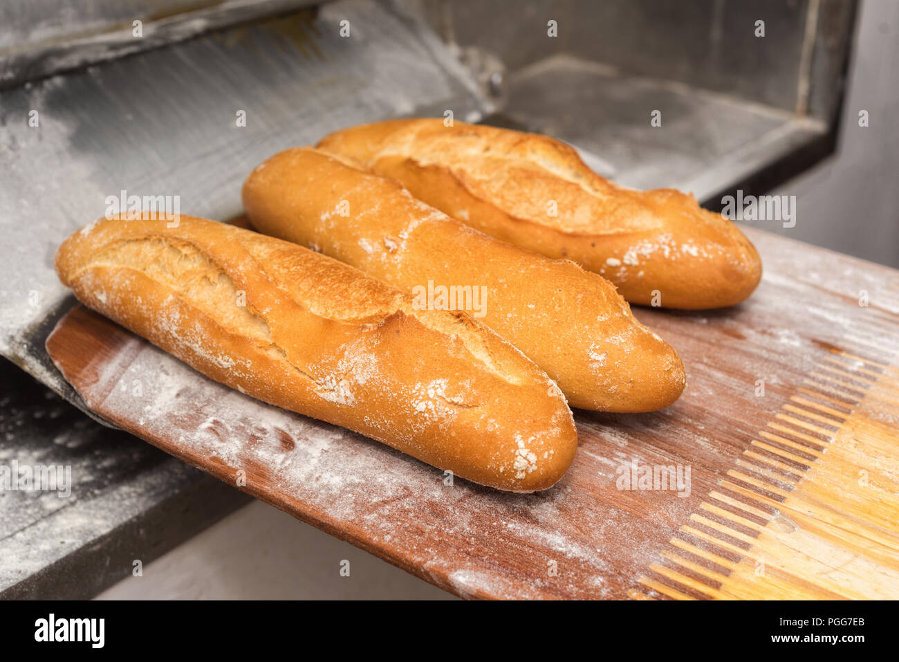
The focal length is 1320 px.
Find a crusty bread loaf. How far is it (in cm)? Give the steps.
Pixel: (329, 345)
Edge pixels: (70, 237), (574, 446)
Apparent span = sqrt((574 - 70)^2 + (446 - 237)^2) = 546 px
True span ≈ 29.0 cm
Distance = focal length * true span / apparent span = 1320 * 29.0 / 546 = 70.1 cm
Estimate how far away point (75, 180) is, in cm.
84.9
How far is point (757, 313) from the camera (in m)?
0.811
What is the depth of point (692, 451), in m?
0.698
